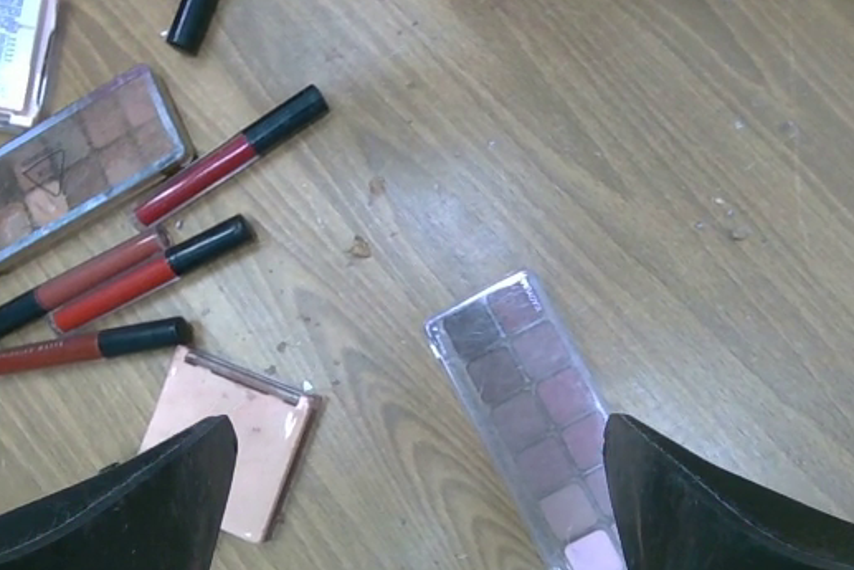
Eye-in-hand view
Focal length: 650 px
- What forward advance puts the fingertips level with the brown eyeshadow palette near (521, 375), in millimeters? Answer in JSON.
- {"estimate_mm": 82}
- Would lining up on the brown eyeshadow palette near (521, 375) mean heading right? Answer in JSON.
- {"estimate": true}
